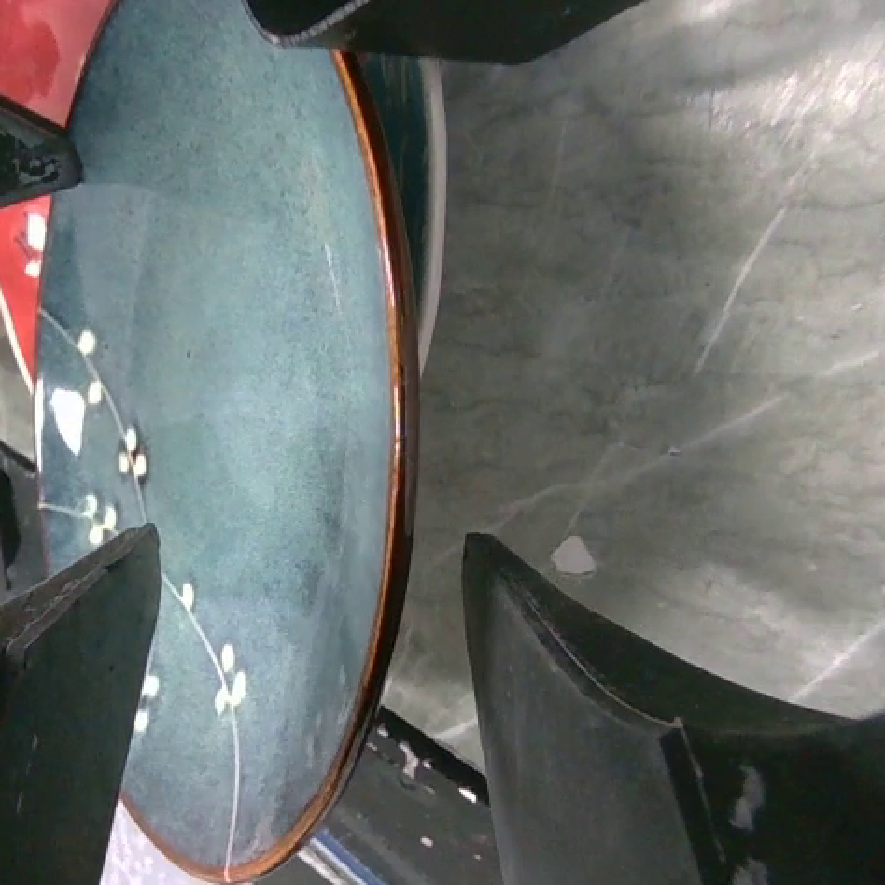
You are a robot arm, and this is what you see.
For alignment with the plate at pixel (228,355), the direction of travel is left.
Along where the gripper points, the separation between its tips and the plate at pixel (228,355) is 6 cm.
